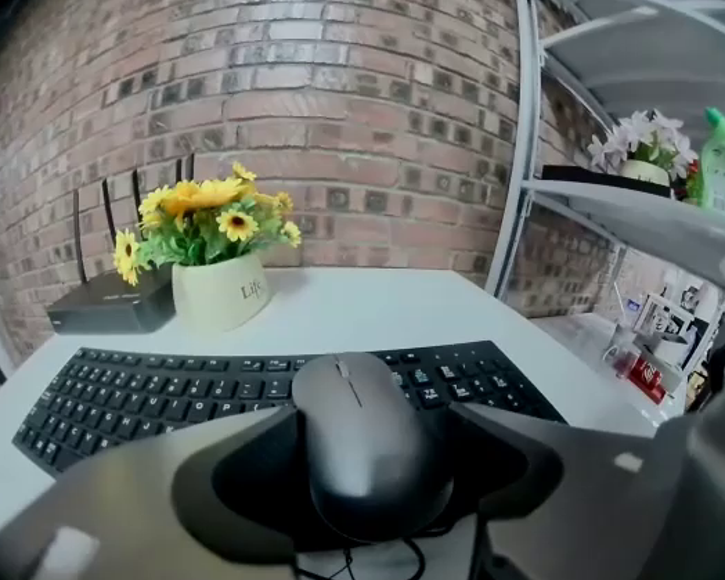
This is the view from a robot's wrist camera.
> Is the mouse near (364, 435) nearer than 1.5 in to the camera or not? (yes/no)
no
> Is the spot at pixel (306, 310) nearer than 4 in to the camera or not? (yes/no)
no
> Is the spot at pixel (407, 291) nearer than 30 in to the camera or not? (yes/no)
yes
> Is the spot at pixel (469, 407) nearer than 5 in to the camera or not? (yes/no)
yes
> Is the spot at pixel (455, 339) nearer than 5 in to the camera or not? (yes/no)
no
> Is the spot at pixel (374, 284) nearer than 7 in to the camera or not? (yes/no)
no
